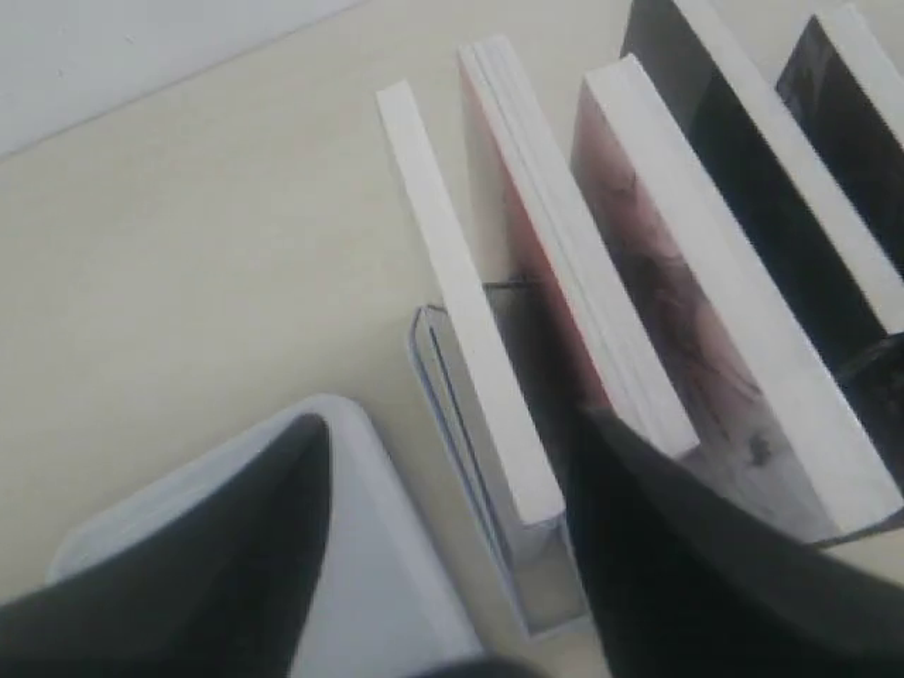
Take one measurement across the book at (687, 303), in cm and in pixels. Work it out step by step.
Real span ≈ 14.3 cm
Edge pixels: (577, 117), (827, 538)
Apparent span = sqrt((827 - 577)^2 + (538 - 117)^2) = 490 px
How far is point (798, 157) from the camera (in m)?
0.20
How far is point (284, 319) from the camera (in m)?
0.44
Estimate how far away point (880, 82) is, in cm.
20.3
